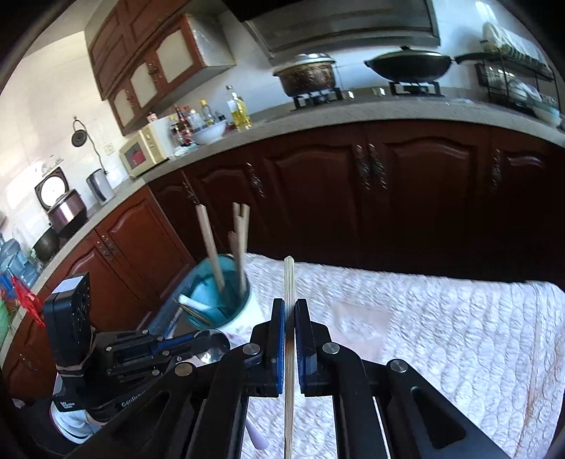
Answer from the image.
Which one is farther, camera-wise: the surface at x=259, y=355 or the surface at x=261, y=199?
surface at x=261, y=199
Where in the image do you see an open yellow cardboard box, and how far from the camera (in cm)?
Can't see any open yellow cardboard box
The surface at x=441, y=384 or the surface at x=454, y=188: which one is farther away from the camera?
surface at x=454, y=188
At which pixel can you see a pot, and how far away, in cm?
x=307, y=75, 59 centimetres
